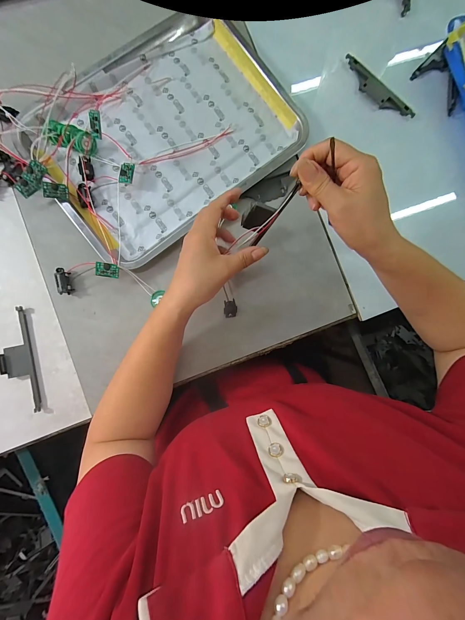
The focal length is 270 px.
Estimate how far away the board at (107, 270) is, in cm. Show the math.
Endpoints: (95, 268), (119, 271)
True size ~ 3.2 cm
Size in pixels = sqrt((119 - 95)**2 + (271 - 268)**2) = 24 px
Distance from the camera = focal length * true size / size in pixels = 270 * 3.2 / 24 = 36.0 cm
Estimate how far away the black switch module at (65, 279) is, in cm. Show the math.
Endpoints: (60, 267), (66, 294)
True size ~ 3.8 cm
Size in pixels = sqrt((66 - 60)**2 + (294 - 267)**2) = 28 px
Distance from the camera = focal length * true size / size in pixels = 270 * 3.8 / 28 = 36.6 cm
